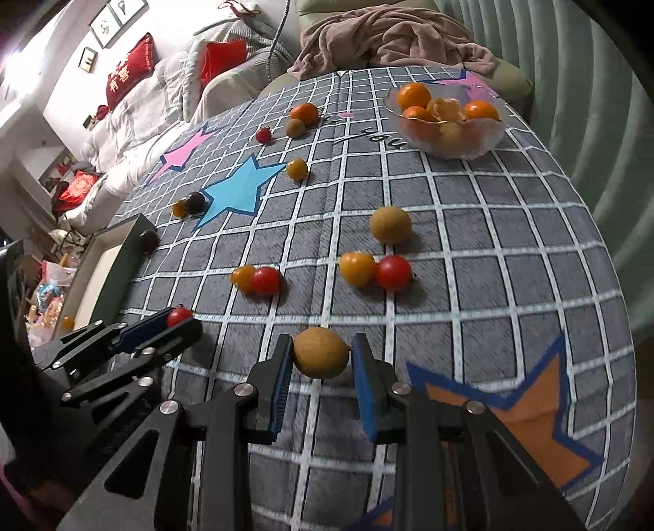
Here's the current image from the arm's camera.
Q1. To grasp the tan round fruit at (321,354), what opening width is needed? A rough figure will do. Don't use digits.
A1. One inch.

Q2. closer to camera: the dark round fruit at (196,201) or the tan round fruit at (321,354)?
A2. The tan round fruit.

